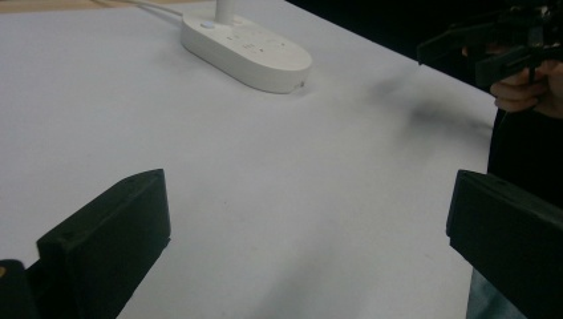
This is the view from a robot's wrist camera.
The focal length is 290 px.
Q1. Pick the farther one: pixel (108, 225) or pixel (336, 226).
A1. Pixel (336, 226).

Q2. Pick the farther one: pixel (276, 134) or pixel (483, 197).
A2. Pixel (276, 134).

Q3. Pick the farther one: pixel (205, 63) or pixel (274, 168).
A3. Pixel (205, 63).

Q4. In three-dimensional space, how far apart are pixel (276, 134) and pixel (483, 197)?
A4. 20.9 centimetres.

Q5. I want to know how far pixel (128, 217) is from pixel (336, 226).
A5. 16.6 centimetres.

